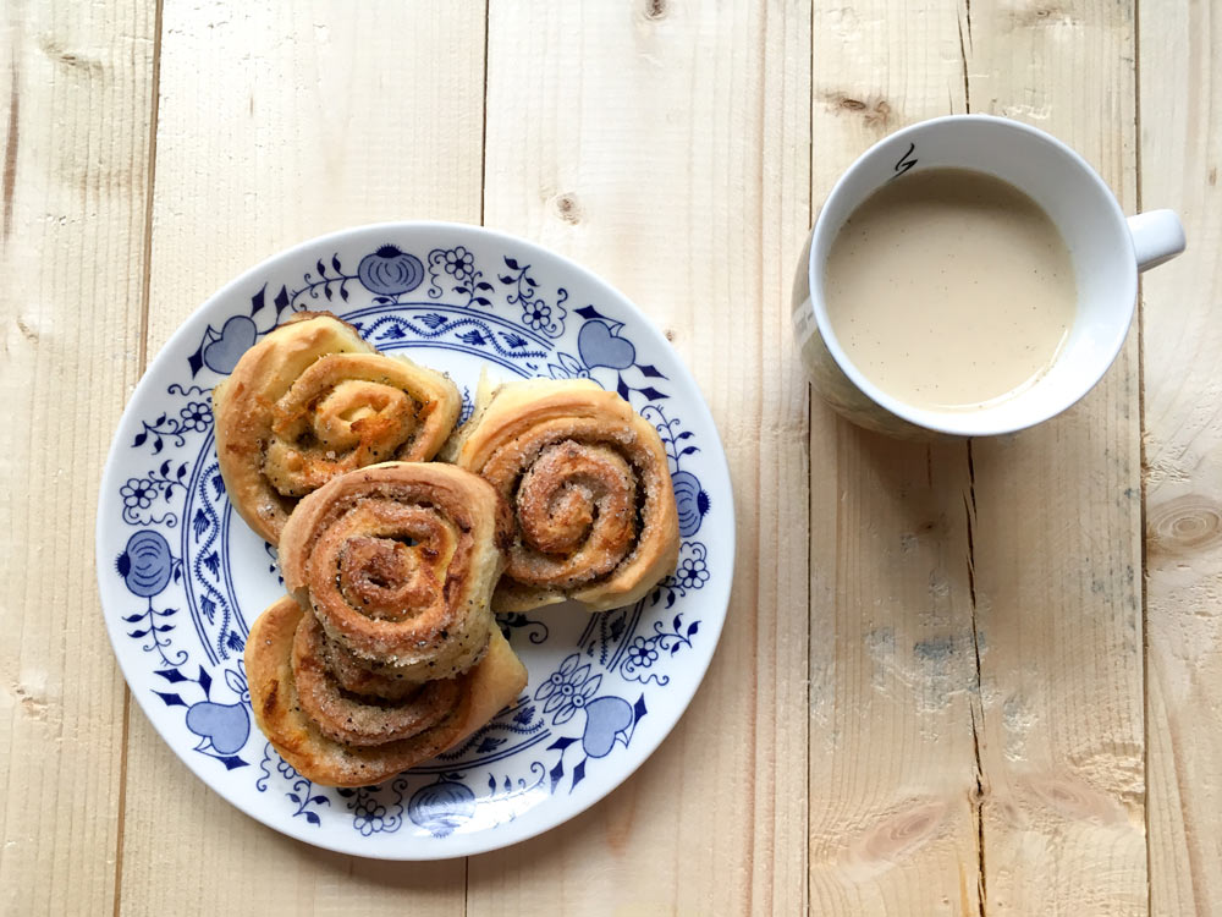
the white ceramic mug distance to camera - 47.5 cm
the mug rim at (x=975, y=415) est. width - 9.0 cm
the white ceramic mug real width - 11.0 cm
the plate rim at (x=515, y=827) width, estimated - 19.6 cm
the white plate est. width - 19.6 cm
